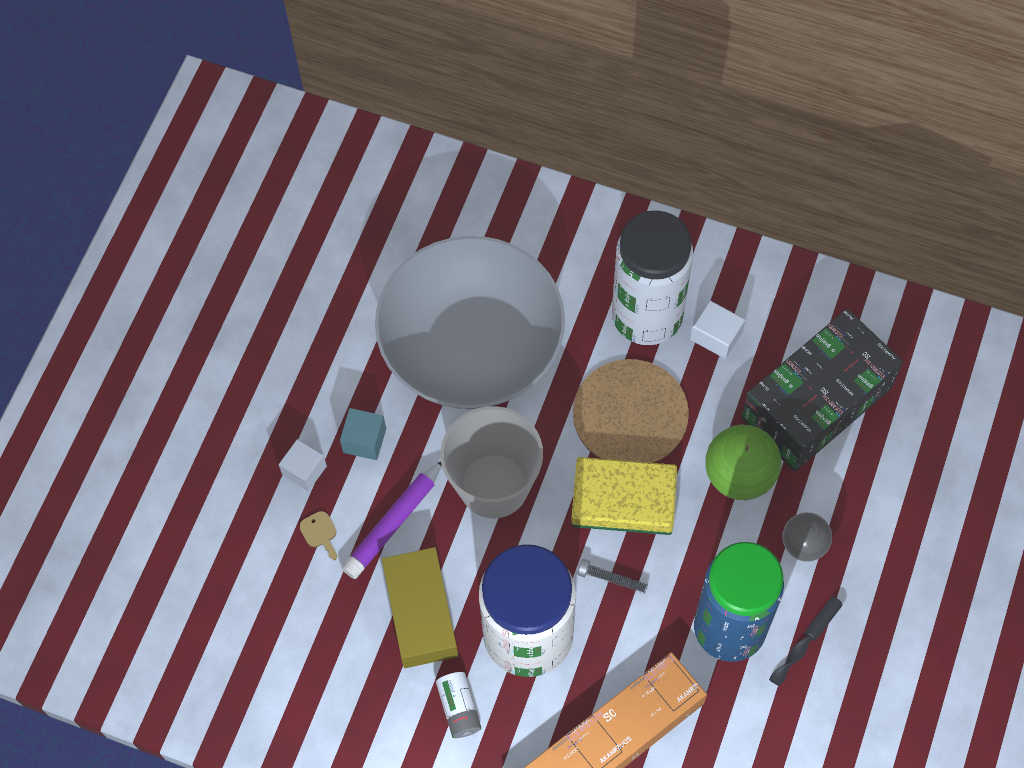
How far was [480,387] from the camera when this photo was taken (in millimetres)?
1711

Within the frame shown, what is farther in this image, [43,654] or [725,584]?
[43,654]

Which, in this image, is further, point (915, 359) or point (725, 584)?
point (915, 359)

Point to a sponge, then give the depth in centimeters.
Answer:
[624, 495], 164.6 centimeters

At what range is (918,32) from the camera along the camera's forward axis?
5.774 feet

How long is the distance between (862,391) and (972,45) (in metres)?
0.361

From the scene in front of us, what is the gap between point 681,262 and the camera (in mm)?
1599

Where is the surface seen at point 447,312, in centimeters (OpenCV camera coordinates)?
(-6.0, -6.6, 174.3)

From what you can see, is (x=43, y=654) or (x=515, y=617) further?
(x=43, y=654)

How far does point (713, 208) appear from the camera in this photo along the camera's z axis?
86.35 inches

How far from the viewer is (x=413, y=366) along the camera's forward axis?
1709mm

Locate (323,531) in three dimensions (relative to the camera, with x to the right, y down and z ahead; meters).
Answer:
(-0.167, 0.131, 1.661)

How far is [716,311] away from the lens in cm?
171.0

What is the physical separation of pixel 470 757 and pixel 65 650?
1.196ft

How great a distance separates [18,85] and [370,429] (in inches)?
54.66

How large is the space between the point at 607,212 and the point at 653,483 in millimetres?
288

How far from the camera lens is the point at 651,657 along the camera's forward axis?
1.615 metres

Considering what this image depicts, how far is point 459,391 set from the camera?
5.593ft

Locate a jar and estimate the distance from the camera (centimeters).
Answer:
(527, 610), 148.8 centimeters
